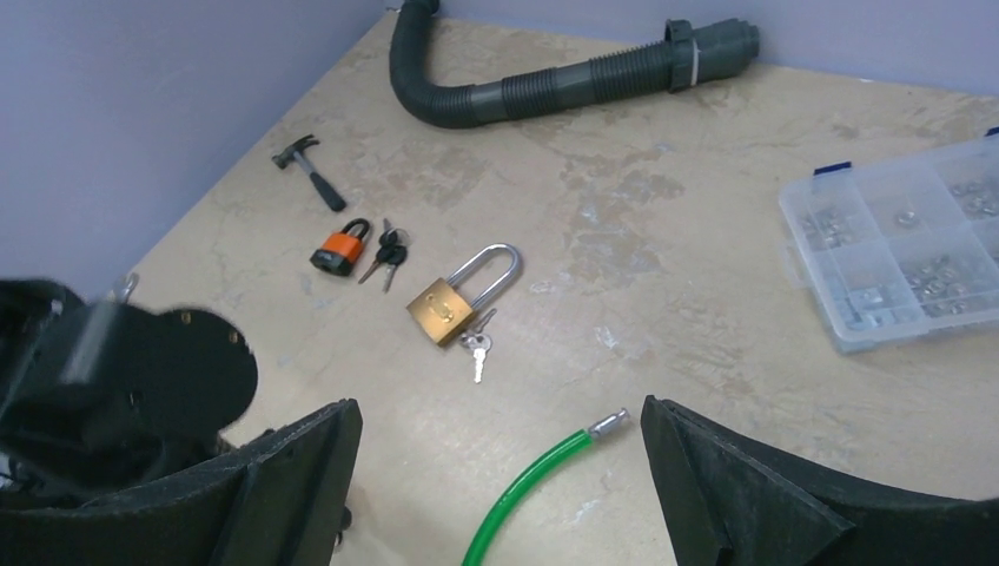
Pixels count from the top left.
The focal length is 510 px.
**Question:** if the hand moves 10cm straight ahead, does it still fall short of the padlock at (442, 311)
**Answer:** Yep

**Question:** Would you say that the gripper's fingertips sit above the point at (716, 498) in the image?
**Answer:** Yep.

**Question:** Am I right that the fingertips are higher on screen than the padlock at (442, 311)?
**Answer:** Nope.

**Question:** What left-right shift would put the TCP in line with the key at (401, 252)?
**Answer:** Looks like 10.6cm left.

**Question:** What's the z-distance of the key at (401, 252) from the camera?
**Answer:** That's 53.7cm.

